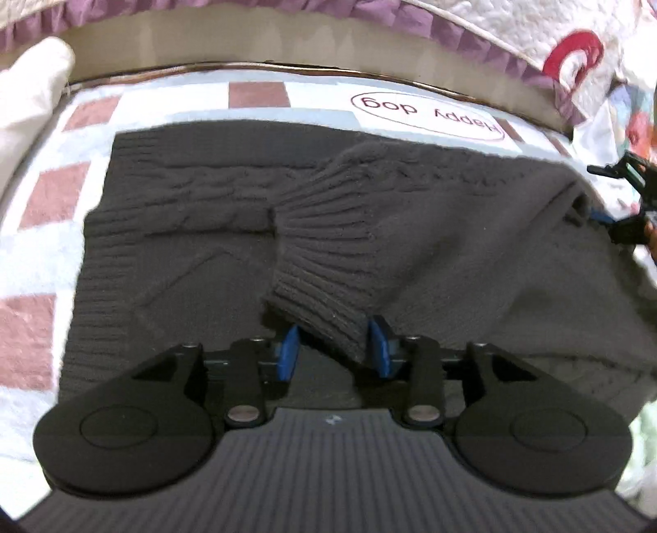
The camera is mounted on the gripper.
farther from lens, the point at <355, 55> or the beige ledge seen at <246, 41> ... The point at <355, 55>.
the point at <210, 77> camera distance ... 31.3 centimetres.
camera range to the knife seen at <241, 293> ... Not in this picture.
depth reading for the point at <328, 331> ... 13.4 centimetres.
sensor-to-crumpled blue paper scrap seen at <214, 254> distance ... Crumpled blue paper scrap not found.
